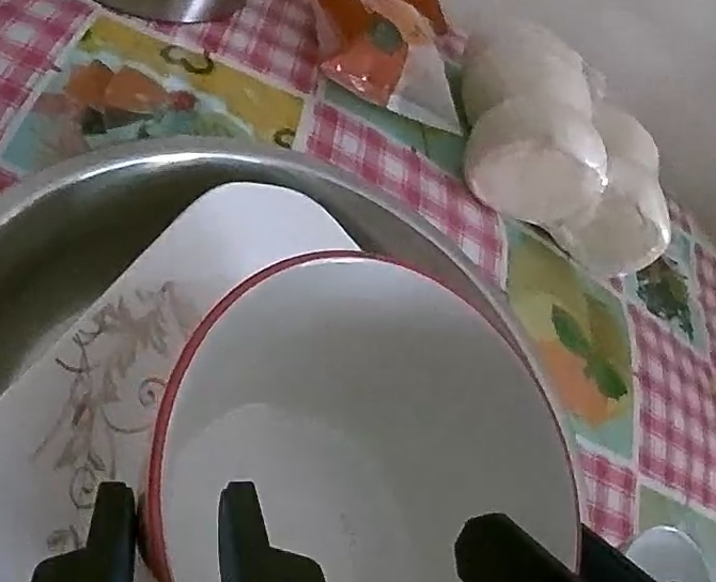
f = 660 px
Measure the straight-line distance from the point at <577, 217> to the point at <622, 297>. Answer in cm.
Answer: 8.8 cm.
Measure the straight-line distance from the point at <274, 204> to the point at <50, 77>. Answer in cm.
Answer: 13.4 cm.
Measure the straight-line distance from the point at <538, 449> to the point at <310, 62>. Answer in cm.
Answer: 26.4 cm.
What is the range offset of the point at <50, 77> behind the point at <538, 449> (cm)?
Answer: 8.9 cm.
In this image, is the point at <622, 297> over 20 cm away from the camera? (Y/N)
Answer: Y.
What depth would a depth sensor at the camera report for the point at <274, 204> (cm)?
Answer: 20.3 cm.
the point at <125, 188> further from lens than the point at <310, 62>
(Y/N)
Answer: N.
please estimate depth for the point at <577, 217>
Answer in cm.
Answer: 37.3 cm.
